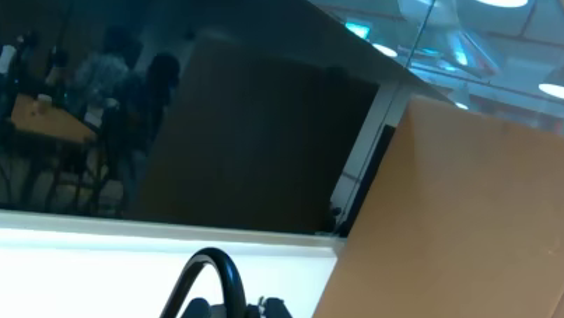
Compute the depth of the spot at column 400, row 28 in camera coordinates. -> About 110.0 cm from the camera.
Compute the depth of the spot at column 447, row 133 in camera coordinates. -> About 98.0 cm from the camera.
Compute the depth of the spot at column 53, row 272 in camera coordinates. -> About 58.3 cm from the camera.
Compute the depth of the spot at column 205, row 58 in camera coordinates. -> About 69.3 cm from the camera.
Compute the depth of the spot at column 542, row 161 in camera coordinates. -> About 86.3 cm from the camera.
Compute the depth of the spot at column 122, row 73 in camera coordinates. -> About 60.0 cm from the camera.
